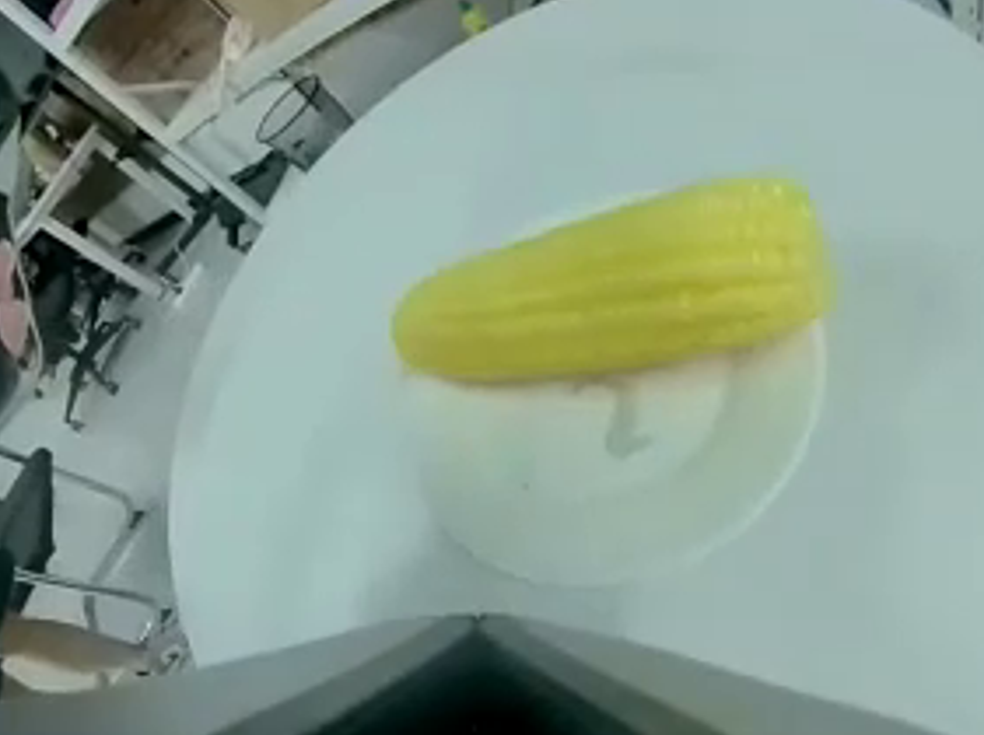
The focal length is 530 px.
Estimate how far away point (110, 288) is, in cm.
315.1
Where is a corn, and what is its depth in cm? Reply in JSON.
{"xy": [614, 285], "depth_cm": 15.5}
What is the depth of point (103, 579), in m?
1.816
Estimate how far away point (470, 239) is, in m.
0.291
